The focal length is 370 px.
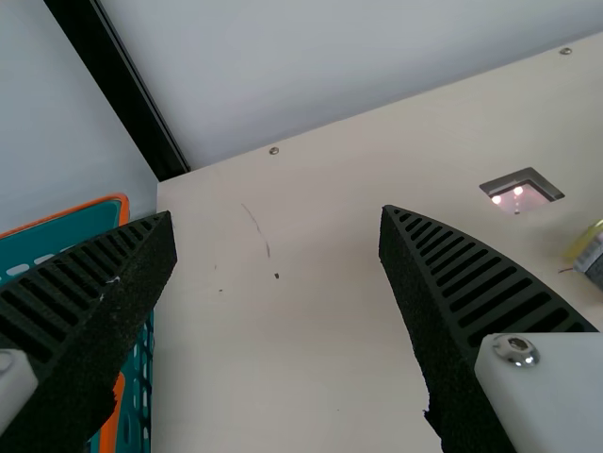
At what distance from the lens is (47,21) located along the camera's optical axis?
15.88 inches

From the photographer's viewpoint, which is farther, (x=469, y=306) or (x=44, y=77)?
(x=44, y=77)

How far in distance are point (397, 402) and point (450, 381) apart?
0.727 feet

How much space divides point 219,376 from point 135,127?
1.075ft

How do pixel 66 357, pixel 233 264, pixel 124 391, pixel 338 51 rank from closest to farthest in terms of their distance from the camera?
pixel 66 357 → pixel 124 391 → pixel 233 264 → pixel 338 51

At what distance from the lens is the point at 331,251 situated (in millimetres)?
376

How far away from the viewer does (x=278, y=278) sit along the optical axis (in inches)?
14.45

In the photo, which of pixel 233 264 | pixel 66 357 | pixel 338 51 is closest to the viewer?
pixel 66 357

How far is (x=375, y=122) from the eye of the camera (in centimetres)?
50.9

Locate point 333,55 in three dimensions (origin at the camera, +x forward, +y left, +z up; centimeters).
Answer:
(51.1, -4.4, 23.0)

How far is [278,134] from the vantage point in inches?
22.37

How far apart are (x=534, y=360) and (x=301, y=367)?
0.856 ft

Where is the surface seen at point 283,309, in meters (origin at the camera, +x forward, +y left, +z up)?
(0.344, 0.017, -0.083)

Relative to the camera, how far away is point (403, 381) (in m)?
0.281

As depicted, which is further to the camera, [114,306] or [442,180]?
[442,180]

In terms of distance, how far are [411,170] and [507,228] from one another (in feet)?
0.409

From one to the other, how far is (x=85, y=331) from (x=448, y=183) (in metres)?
0.394

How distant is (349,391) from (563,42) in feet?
2.090

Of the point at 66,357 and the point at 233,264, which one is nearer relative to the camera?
the point at 66,357

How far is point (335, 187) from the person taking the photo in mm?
437

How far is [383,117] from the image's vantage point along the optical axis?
51.2 centimetres

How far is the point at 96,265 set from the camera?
0.098m

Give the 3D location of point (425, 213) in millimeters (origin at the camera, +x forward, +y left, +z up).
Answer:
(386, -130, 7)
